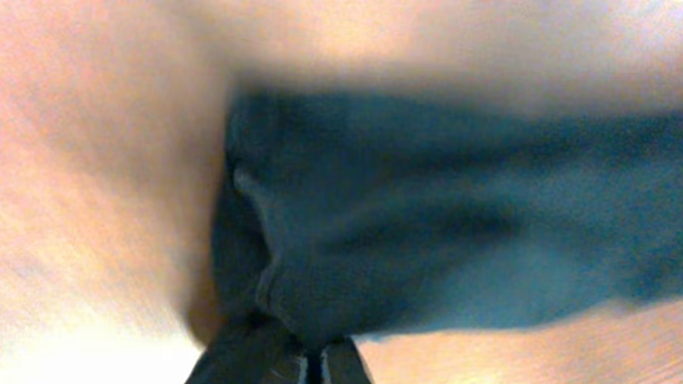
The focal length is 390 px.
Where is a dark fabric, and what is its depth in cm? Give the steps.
Location: (421, 217)
Edges: (447, 327), (449, 108)
Apparent size = √((449 − 447)² + (327 − 108)²) = 219 px
Real size ≈ 17.7 cm
Distance from the camera = focal length × real size ÷ apparent size = 390 × 17.7 ÷ 219 = 31.5 cm
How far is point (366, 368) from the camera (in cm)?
26.5
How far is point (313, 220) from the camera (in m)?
0.264
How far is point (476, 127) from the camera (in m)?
0.328
